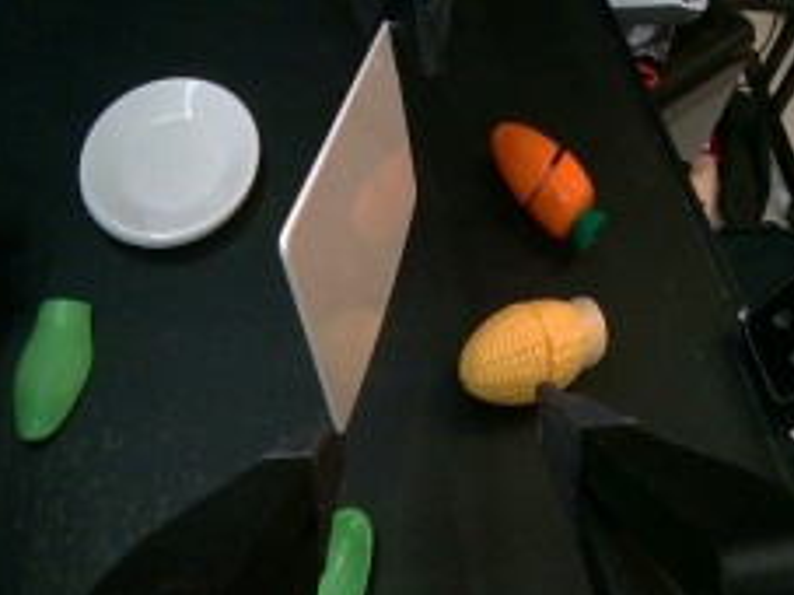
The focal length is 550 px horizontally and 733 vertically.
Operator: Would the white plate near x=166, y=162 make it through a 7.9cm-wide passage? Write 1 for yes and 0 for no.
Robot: 0
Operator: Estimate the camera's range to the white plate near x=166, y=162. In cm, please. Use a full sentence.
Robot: The white plate near x=166, y=162 lies at roughly 33.2cm from the camera.
